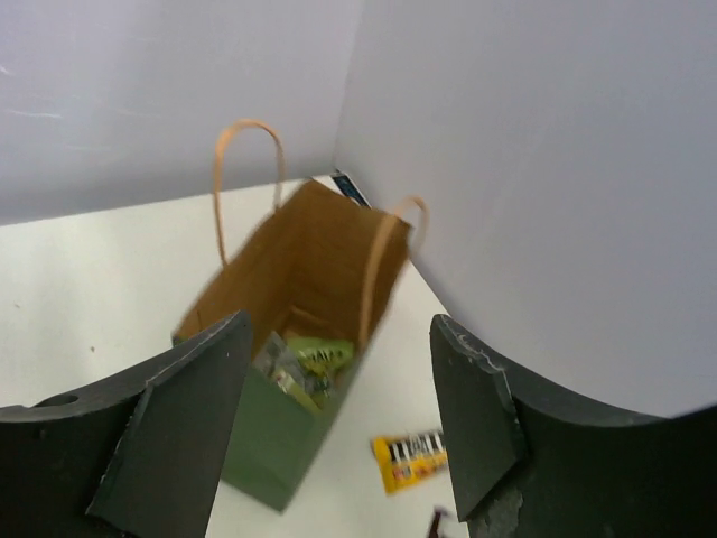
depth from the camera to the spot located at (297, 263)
50.8 centimetres
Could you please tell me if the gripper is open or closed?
It is open.
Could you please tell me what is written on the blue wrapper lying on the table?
The wrapper on the table is yellow, not blue.
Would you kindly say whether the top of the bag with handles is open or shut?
The top of the bag is open.
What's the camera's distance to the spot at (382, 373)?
60.9 centimetres
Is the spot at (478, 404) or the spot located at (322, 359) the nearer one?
The spot at (478, 404)
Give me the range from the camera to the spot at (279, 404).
29.4 centimetres
